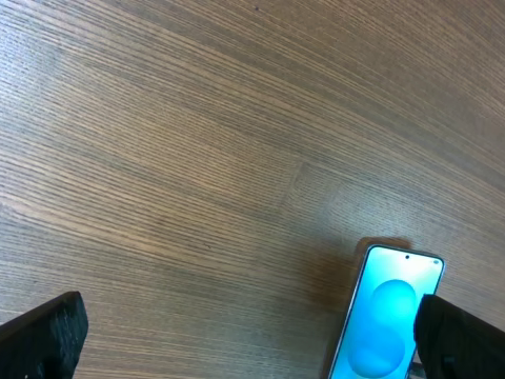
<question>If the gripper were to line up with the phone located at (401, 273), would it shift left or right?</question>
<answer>right</answer>
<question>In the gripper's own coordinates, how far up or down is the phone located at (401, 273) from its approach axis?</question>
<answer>down: 4.7 inches</answer>
